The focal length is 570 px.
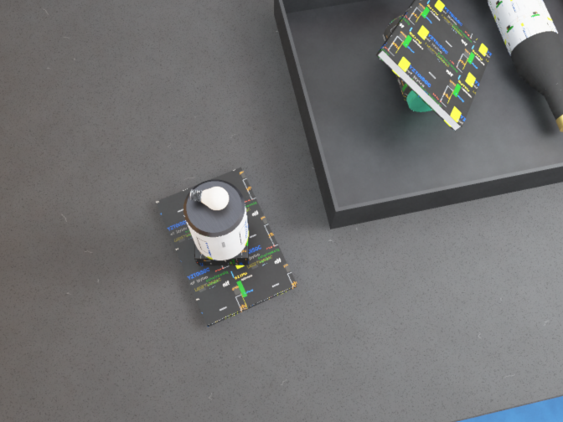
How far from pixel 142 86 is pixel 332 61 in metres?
0.314

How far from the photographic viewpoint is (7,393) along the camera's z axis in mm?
760

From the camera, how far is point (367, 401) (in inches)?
30.08

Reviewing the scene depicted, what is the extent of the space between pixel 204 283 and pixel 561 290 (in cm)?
51.4

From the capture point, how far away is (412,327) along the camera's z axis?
800 millimetres

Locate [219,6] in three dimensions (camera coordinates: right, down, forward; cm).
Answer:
(-10.6, -35.3, 98.8)

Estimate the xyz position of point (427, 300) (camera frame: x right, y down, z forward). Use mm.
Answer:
(209, 127, 814)

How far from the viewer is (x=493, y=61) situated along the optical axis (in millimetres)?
956

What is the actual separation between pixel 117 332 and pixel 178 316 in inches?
3.31

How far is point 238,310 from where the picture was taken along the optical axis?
790 mm

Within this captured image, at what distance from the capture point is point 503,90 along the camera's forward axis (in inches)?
36.88

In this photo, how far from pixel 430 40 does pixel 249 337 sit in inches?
19.72

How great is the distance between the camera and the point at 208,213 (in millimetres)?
681

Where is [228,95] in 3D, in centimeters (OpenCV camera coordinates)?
(-8.6, -18.6, 92.6)

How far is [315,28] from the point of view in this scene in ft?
3.189

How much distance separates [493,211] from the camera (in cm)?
86.4

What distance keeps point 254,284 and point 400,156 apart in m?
0.306
